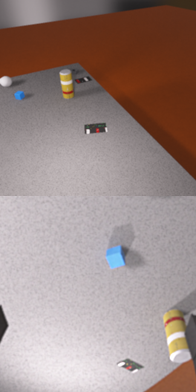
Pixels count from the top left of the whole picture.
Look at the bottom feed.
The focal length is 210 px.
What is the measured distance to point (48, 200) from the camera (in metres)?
0.38

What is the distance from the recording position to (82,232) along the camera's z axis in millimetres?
415

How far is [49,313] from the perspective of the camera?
58.0 centimetres

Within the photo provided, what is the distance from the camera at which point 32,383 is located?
3.012 ft

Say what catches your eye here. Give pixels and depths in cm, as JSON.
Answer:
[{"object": "can", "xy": [177, 335], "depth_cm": 46.1}, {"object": "block", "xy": [115, 256], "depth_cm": 41.0}]

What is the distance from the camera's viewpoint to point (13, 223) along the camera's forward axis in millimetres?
417

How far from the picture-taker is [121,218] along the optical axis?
0.39m

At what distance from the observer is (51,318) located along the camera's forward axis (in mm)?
593
